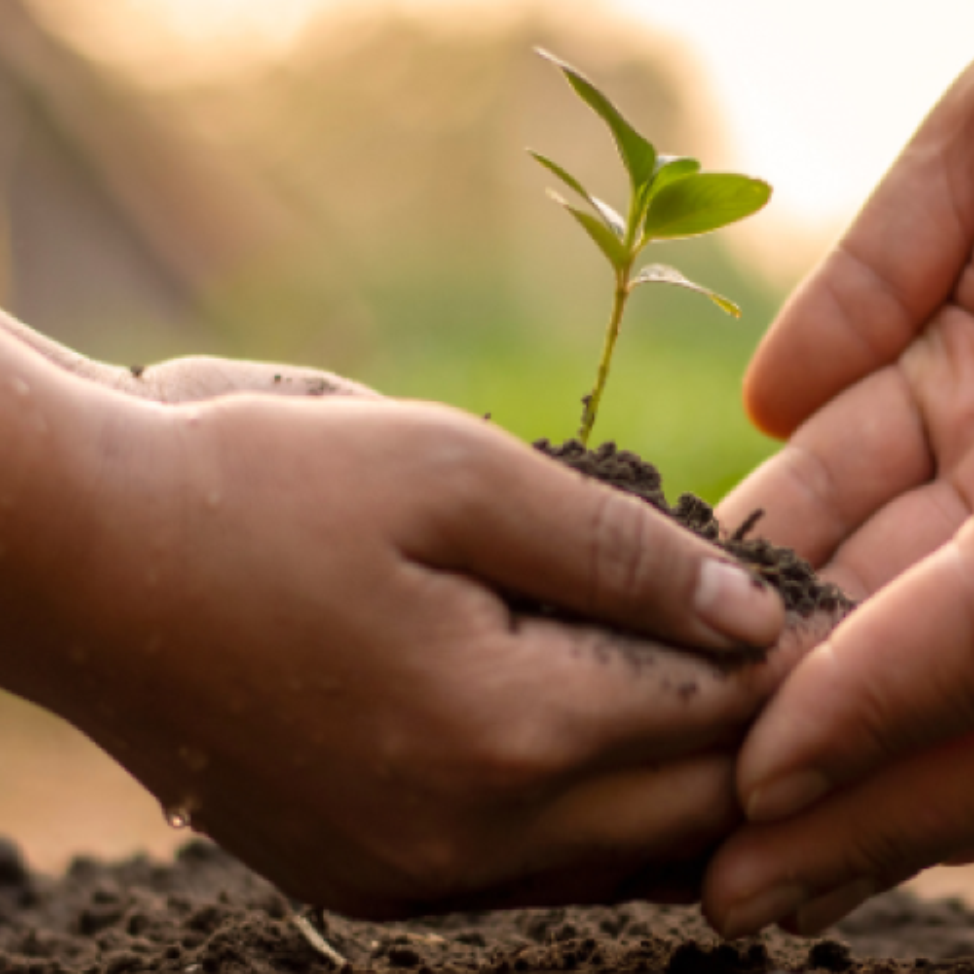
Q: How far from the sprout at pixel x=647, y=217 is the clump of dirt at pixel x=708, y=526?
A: 0.072 m
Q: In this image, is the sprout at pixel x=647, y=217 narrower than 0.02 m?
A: no
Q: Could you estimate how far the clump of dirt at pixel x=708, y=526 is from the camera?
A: 0.325 m
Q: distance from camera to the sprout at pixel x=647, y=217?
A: 0.356 m
